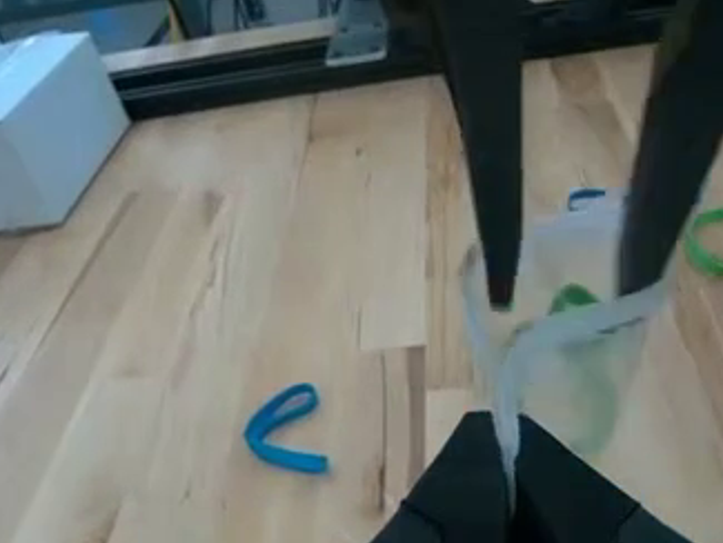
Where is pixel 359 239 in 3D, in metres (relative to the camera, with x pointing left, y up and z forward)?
(0.000, 0.019, 0.437)

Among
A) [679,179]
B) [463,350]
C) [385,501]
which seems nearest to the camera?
[679,179]

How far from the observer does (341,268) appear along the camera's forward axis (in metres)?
0.42

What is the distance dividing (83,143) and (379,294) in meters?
0.30

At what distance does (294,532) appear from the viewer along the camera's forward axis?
281 millimetres

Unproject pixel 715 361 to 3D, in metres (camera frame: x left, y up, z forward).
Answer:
(-0.155, -0.039, 0.301)

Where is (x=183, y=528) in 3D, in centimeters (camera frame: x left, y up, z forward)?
(7.2, -10.5, 29.6)

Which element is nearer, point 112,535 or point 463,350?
point 112,535

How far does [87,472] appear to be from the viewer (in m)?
0.33

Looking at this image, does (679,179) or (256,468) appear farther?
(256,468)

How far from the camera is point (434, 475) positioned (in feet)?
0.27

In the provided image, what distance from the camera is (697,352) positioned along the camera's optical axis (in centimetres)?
30.8

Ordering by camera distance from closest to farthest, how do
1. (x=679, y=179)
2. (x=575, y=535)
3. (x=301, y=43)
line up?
1. (x=575, y=535)
2. (x=679, y=179)
3. (x=301, y=43)

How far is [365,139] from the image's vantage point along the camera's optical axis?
1.754 feet

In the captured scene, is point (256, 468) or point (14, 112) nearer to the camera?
point (256, 468)

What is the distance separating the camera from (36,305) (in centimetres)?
45.4

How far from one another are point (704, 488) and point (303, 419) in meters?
0.17

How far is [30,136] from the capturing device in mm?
509

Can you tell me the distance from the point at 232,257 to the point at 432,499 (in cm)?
38.7

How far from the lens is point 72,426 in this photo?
0.36 m

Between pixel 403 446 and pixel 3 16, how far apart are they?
307.2 centimetres

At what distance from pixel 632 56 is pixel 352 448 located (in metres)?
0.41

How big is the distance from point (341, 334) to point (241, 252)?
110 mm
